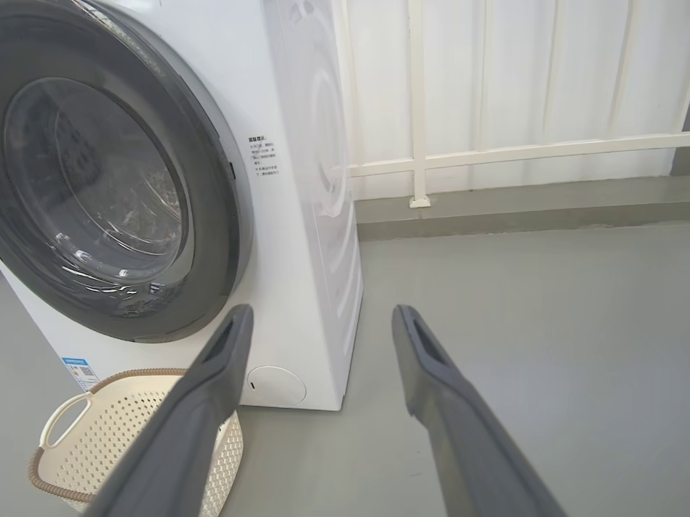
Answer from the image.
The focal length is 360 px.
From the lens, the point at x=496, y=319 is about 791 millimetres away.
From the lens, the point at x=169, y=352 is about 583 millimetres away.
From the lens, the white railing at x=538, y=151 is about 1120 millimetres away.
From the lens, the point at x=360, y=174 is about 1181 millimetres away.
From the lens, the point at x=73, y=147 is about 444 millimetres away.
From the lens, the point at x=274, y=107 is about 366 millimetres away.
